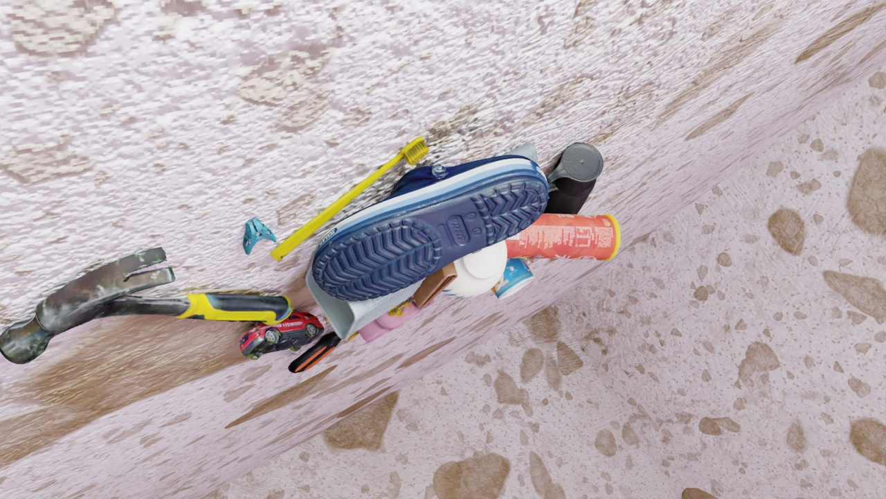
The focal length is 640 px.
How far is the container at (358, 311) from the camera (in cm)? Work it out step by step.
Edge pixels: (305, 274), (417, 289)
Real span parallel to the image plane ≈ 13.2 cm
Span in pixels = √((417 - 305)² + (289 - 274)²) = 113 px
Distance from the camera = focal length × real span / span in pixels = 640 × 13.2 / 113 = 74.8 cm
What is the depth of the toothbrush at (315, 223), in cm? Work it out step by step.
Edge pixels: (275, 260), (425, 143)
Real span parallel to the image plane ≈ 18.0 cm
Span in pixels = √((425 - 275)² + (260 - 143)²) = 190 px
Distance from the camera = focal length × real span / span in pixels = 640 × 18.0 / 190 = 60.6 cm
